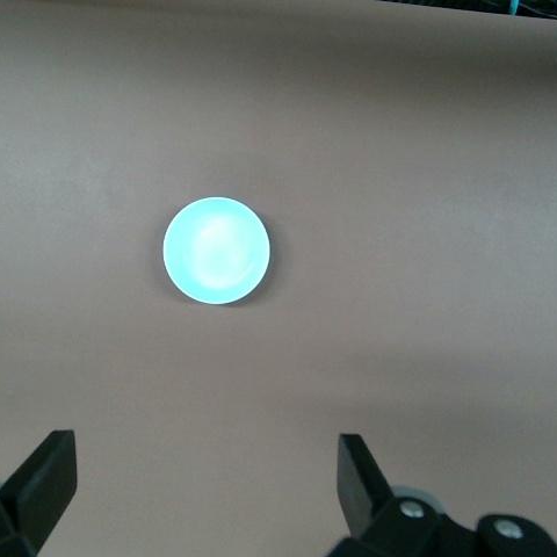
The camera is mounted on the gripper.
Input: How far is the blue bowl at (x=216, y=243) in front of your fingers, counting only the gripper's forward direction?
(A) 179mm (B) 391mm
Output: B
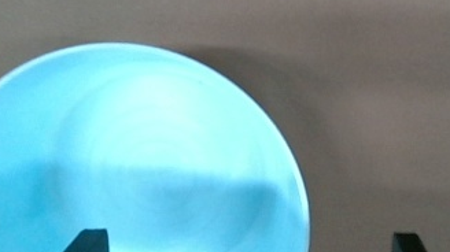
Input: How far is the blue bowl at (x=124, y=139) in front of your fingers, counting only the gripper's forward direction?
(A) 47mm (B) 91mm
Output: A
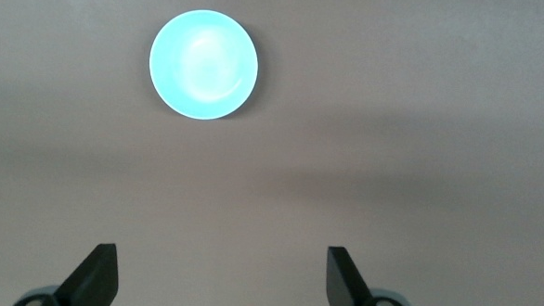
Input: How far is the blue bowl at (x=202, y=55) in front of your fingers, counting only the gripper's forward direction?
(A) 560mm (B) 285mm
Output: B
